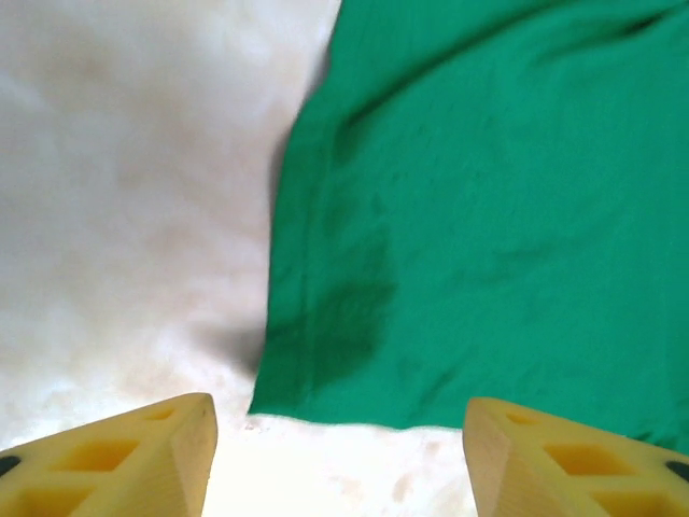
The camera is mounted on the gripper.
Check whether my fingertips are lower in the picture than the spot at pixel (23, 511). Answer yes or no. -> no
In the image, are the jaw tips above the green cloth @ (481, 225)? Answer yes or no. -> no
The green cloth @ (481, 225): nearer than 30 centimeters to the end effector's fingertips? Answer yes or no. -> yes
